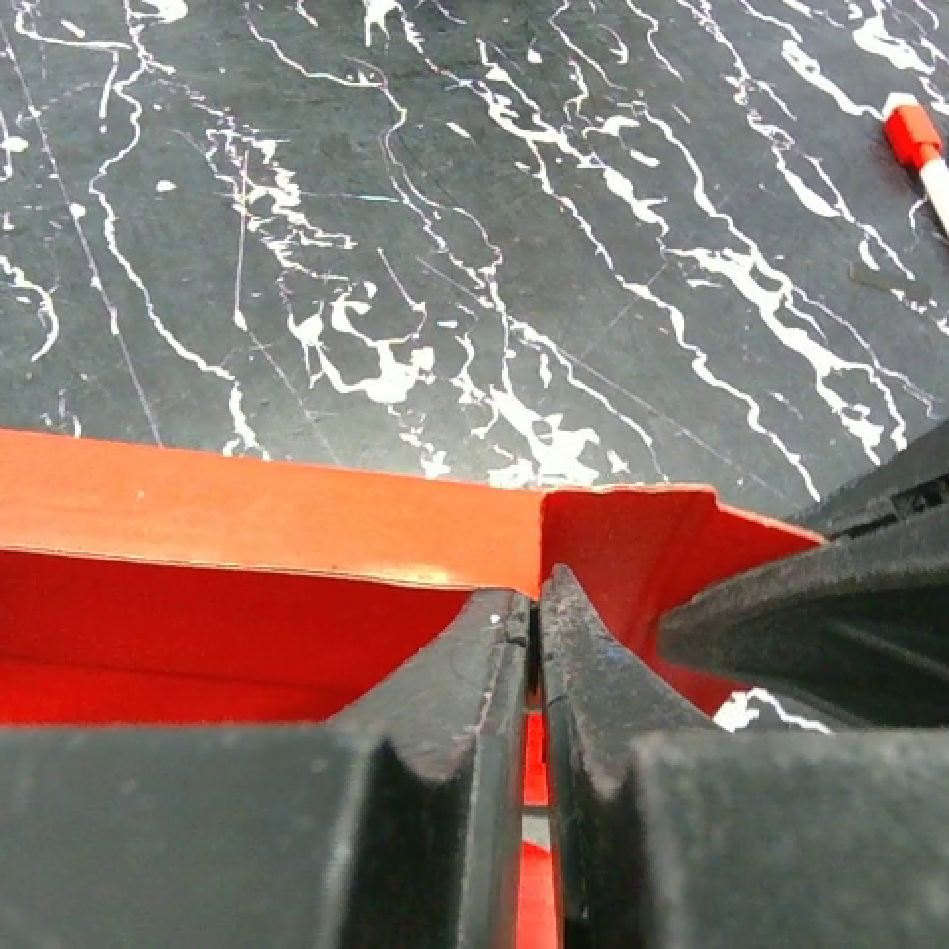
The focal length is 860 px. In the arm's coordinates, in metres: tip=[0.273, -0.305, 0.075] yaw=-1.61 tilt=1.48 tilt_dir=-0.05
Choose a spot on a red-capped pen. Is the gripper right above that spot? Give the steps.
Red-capped pen: pixel (914, 137)
Going straight down, the gripper lands at: (532, 584)
Error right in the picture: about 0.158 m
Error up in the picture: about 0.233 m
Picture right, in the arm's axes = (cos(yaw), sin(yaw)) = (cos(-1.61), sin(-1.61)) = (-0.039, -0.999)
Picture up, in the arm's axes = (-sin(yaw), cos(yaw)) = (0.999, -0.039)
Move = error right * picture right + error up * picture up = 0.158 * (-0.039, -0.999) + 0.233 * (0.999, -0.039) = (0.227, -0.167) m
New position = tip + move = (0.273, -0.305) + (0.227, -0.167) = (0.500, -0.472) m
Distance to move = sqrt(0.227^2 + (-0.167)^2) = 0.282 m
Lined up (within 0.02 m)? 0.282 >= 0.02, so no
